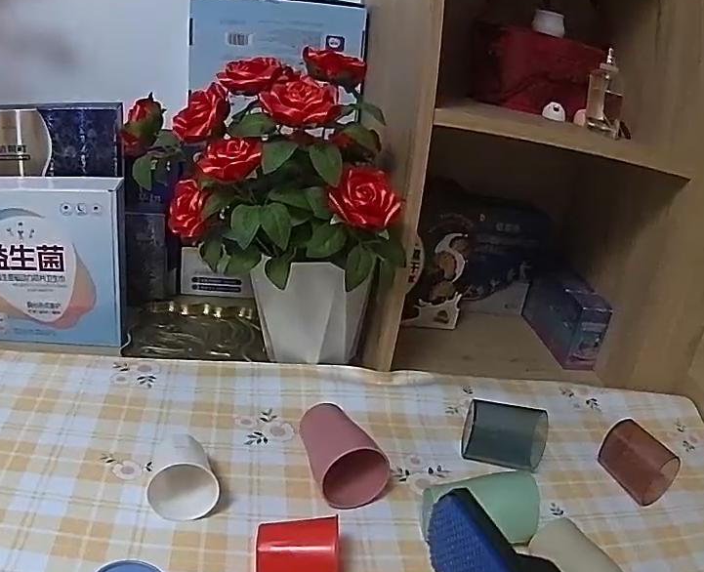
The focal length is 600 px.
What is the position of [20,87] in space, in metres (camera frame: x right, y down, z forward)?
(-0.546, -0.356, 0.878)

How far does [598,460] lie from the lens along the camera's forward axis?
69.8cm

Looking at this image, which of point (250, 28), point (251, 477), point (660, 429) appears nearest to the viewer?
point (251, 477)

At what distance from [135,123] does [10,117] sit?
22.6cm

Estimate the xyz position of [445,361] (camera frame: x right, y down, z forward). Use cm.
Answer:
(14.6, 11.2, 91.3)

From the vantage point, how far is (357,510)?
0.56 metres

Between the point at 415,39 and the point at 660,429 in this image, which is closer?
the point at 415,39

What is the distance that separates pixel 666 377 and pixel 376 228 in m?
0.59

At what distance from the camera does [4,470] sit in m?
0.50

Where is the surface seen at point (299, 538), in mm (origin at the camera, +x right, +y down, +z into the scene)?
(-34, 199, 448)

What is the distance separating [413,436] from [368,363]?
0.476 feet

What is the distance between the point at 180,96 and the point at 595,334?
783mm

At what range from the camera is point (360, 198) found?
2.024 ft

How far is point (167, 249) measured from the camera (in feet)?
2.98

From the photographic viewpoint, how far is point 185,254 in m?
0.95

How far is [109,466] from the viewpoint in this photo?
0.55 meters

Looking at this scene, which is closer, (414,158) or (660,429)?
(414,158)

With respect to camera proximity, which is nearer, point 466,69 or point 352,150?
point 352,150

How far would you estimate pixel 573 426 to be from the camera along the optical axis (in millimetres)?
764

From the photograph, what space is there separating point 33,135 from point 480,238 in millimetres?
738

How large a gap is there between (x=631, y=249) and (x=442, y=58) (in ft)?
1.41

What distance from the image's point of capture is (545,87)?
85.1 centimetres

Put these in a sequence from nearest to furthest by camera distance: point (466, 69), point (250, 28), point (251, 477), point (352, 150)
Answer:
point (251, 477) → point (352, 150) → point (250, 28) → point (466, 69)
